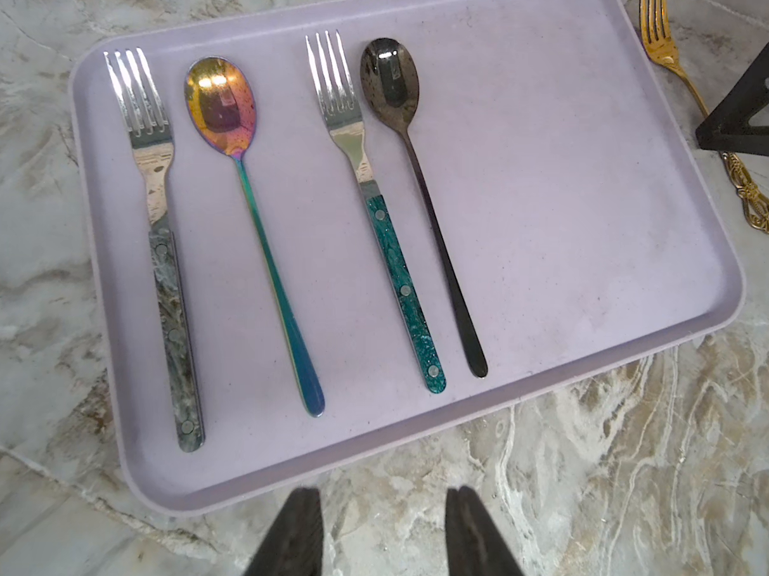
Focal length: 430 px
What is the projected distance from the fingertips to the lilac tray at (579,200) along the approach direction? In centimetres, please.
Estimated 21.0 centimetres.

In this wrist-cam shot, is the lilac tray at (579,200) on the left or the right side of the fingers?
From what I can see, right.

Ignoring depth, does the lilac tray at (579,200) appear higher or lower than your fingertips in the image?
In the image, the lilac tray at (579,200) appears higher than the fingertips.

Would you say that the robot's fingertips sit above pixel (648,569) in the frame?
Yes.

